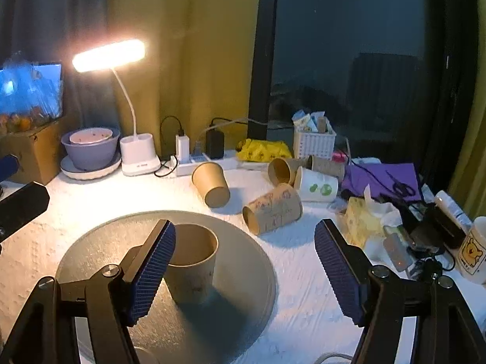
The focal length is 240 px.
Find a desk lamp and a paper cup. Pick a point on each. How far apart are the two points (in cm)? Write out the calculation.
Desk lamp: pixel (140, 158), depth: about 60.0 cm
Paper cup: pixel (277, 208), depth: about 38.5 cm
Difference across the image: about 34.1 cm
Depth difference = 60.0 - 38.5 = 21.5 cm
Total distance = sqrt(difference across the image^2 + depth difference^2) = sqrt(34.1^2 + 21.5^2) = 40.3 cm
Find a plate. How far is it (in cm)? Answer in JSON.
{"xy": [67, 167], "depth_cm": 50.6}
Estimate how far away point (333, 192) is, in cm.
47.1
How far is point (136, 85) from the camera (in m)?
0.55
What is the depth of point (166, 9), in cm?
48.8
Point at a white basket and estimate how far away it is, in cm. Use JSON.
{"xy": [308, 143], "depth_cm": 58.3}
